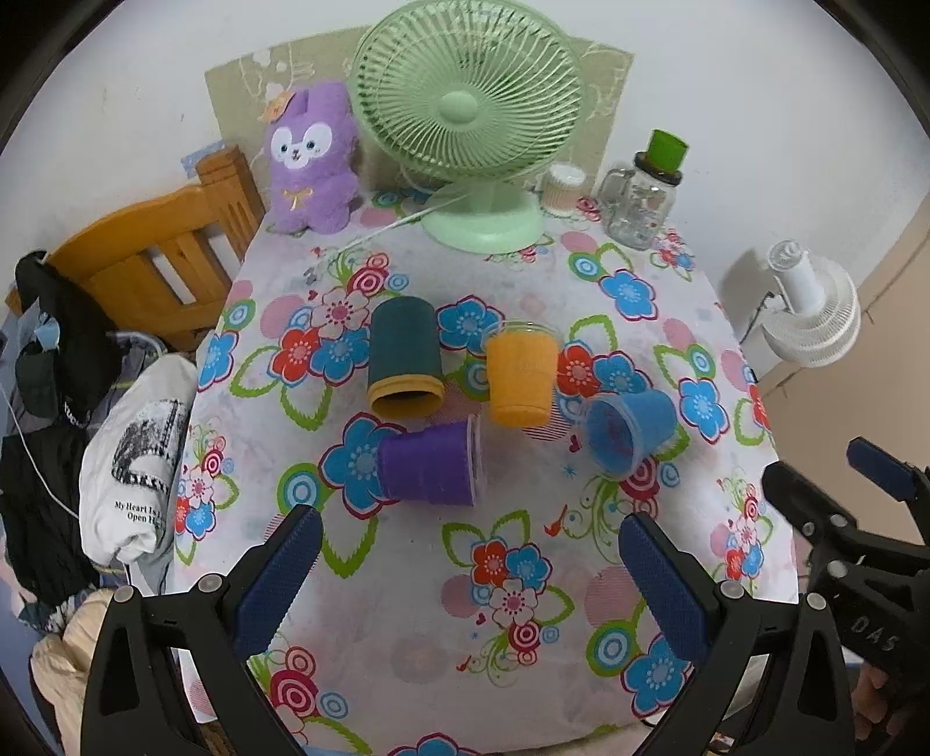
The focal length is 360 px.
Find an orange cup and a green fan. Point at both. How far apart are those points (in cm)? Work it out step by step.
Orange cup: at (521, 350), depth ~ 30.0 cm
Green fan: at (460, 114), depth ~ 22.8 cm
Gap across the image ~ 20.5 cm
Depth gap = 30.0 - 22.8 = 7.2 cm
Total distance = sqrt(gap across the image**2 + depth gap**2) = sqrt(20.5**2 + 7.2**2) = 21.7 cm
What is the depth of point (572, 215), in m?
0.49
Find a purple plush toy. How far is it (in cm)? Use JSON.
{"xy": [311, 143], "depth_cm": 33.3}
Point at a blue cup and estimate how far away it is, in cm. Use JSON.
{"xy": [644, 423], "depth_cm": 27.2}
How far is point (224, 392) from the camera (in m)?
0.33
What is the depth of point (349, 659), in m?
0.24
